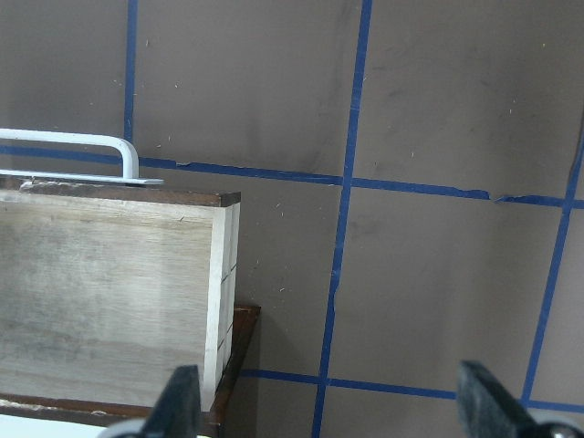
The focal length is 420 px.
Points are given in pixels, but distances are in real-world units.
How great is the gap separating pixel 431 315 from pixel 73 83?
47.2cm

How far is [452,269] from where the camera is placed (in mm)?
472

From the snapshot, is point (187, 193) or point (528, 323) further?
point (528, 323)

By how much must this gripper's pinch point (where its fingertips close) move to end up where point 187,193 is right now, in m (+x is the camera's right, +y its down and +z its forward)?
(-0.084, -0.076, 0.127)

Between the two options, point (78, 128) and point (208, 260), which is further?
point (78, 128)

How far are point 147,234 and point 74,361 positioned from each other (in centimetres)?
13.4

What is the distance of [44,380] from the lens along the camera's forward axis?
0.38 m

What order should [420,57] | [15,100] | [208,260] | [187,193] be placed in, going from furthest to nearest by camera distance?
[15,100] → [420,57] → [208,260] → [187,193]

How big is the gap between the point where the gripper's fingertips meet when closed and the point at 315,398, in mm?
380

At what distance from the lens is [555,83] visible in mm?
433

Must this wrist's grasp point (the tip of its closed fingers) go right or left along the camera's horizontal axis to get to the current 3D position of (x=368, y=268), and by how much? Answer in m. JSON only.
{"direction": "right", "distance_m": 0.072}

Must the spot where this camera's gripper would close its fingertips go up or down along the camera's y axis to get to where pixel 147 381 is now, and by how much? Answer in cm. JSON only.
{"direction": "down", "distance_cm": 8.4}

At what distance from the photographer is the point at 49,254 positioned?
0.36 m

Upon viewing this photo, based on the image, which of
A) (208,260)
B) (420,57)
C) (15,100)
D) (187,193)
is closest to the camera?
(187,193)

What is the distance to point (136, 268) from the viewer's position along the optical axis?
1.186 ft

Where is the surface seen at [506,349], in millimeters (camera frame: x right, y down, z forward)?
(245, 149, 485)

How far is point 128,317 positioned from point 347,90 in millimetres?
307

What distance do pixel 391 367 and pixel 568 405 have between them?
0.702 feet

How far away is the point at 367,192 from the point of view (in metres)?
0.46

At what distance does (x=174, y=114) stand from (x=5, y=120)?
193 mm

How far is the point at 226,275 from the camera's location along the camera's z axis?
327 mm

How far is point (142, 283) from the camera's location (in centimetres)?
36.3

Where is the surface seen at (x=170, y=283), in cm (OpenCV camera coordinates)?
(-10.5, 5.4, 36.1)

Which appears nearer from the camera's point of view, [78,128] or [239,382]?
[78,128]

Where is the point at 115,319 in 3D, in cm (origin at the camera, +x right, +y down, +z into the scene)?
(-15.4, 8.6, 36.7)

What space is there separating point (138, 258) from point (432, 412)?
1.261ft

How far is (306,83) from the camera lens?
0.45 metres
